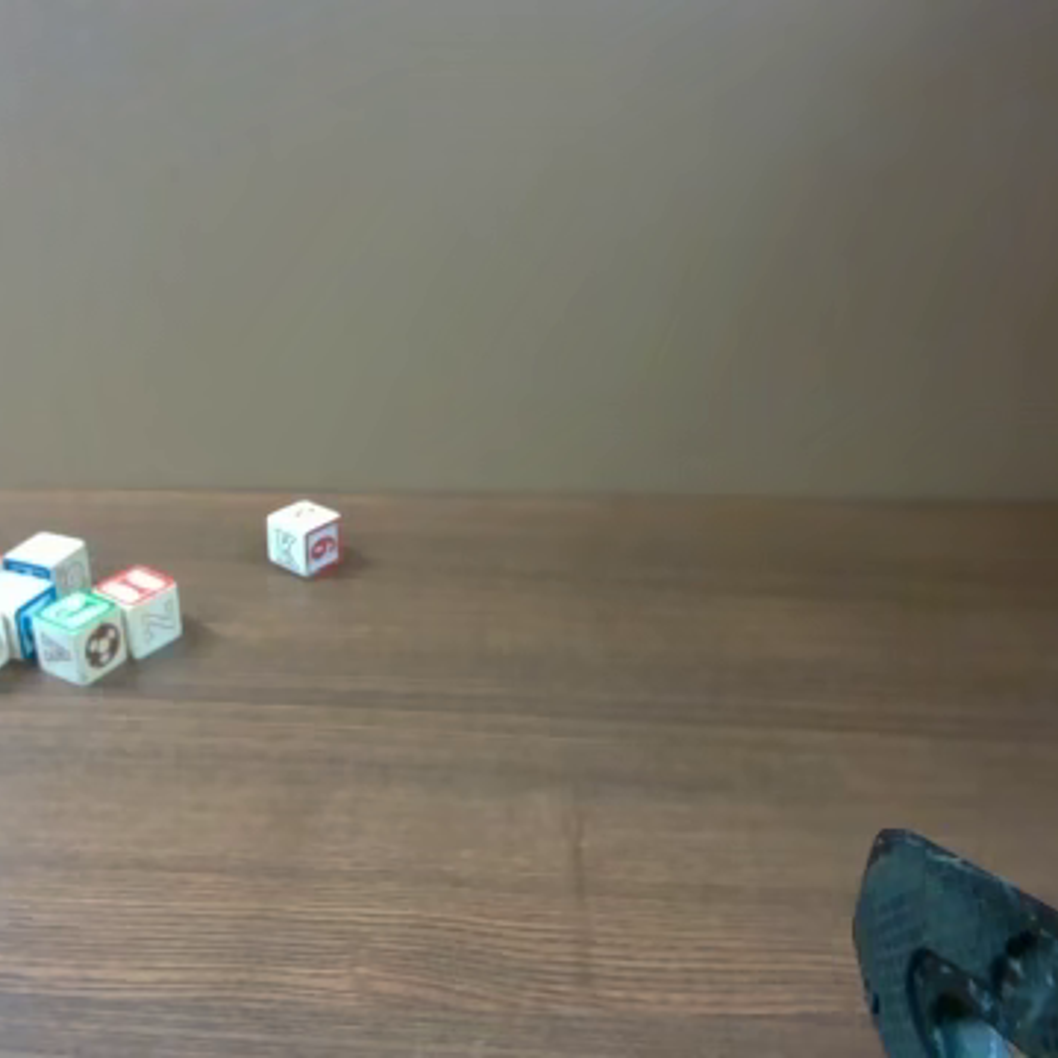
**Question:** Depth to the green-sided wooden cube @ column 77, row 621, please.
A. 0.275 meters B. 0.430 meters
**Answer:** B

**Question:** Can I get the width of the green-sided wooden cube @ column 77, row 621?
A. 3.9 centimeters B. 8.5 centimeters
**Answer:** A

